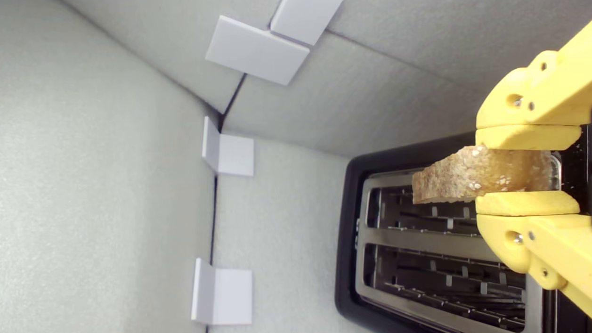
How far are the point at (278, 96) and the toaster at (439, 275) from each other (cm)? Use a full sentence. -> Going straight from the point at (278, 96) to the toaster at (439, 275) covers 35.0cm.
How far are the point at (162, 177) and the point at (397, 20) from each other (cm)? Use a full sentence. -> Going straight from the point at (162, 177) to the point at (397, 20) covers 34.9cm.
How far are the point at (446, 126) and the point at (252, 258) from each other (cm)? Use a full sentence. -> Going straight from the point at (446, 126) to the point at (252, 258) covers 40.5cm.
